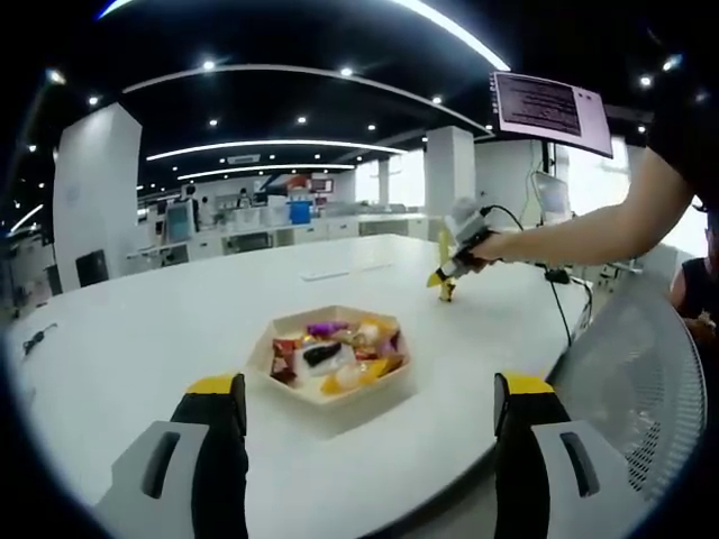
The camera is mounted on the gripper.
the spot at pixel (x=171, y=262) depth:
2352 millimetres.
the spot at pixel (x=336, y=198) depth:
5471 millimetres.
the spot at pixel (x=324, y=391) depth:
233 millimetres.
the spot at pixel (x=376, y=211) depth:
4444 millimetres.
